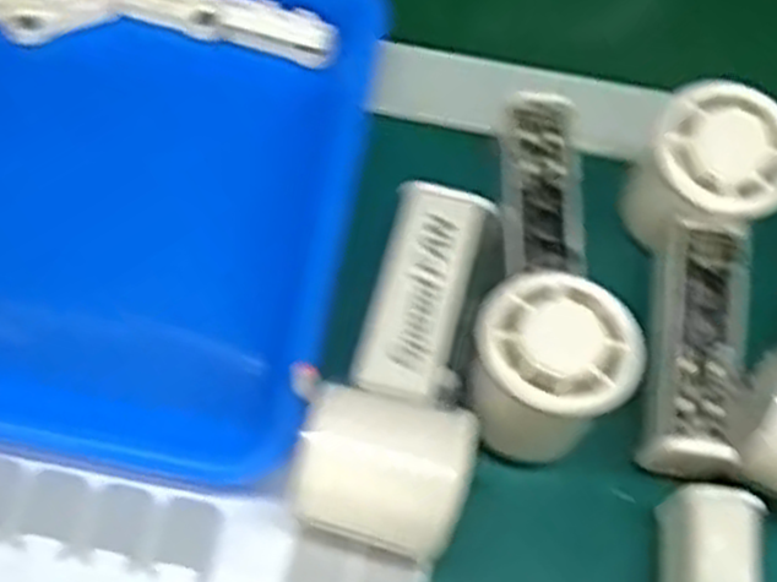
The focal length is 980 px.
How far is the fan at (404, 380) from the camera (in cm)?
38.8
